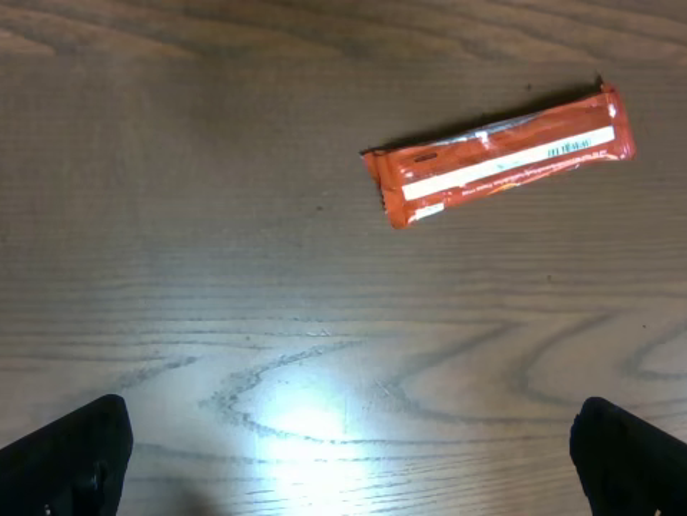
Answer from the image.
Let me know the depth of the spot at (103,261). Use a full sentence. The camera's distance to the spot at (103,261) comes out to 273 millimetres.
Pick the nearer of the spot at (40,308) and the spot at (673,370). Use a full sentence. Between the spot at (40,308) and the spot at (673,370), the one closer to the camera is the spot at (40,308).
How much extra depth does the spot at (362,446) have over the spot at (22,88)? Use a full sentence. Along the optical axis, the spot at (362,446) is offset behind the spot at (22,88) by 65 millimetres.
How far is the spot at (193,222) from where the picture was taken? Use a full sentence. The camera is separated from the spot at (193,222) by 281 millimetres.
